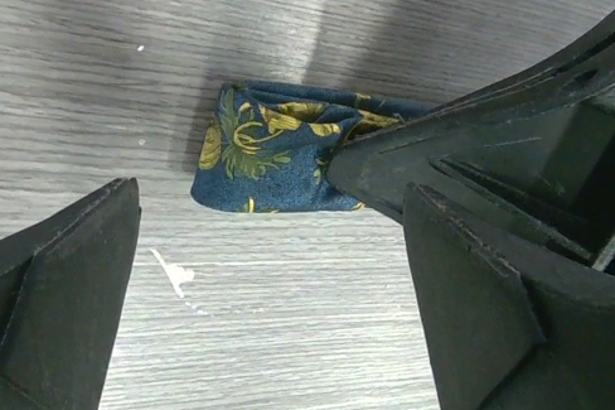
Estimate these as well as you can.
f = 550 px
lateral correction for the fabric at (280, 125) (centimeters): right: 0.3
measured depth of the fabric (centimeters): 16.0
